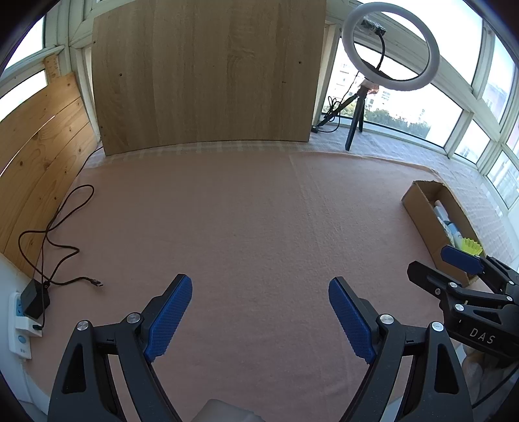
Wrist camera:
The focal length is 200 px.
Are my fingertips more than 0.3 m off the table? no
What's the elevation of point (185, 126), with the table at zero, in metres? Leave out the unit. 0.043
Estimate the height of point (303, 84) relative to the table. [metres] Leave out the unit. 0.150
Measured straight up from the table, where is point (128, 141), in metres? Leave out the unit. 0.030
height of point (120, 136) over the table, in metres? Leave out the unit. 0.045
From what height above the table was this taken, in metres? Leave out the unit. 0.250
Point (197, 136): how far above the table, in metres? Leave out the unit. 0.015
